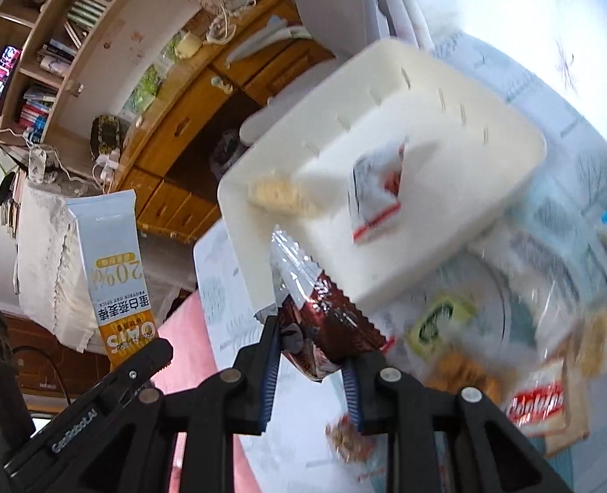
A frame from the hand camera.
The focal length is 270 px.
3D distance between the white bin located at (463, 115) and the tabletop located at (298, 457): 18.7 inches
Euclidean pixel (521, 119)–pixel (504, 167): 3.2 inches
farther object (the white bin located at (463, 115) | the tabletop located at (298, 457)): the tabletop
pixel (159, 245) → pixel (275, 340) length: 56.0 inches
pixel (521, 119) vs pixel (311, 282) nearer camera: pixel (311, 282)
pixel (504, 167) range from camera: 8.8 inches
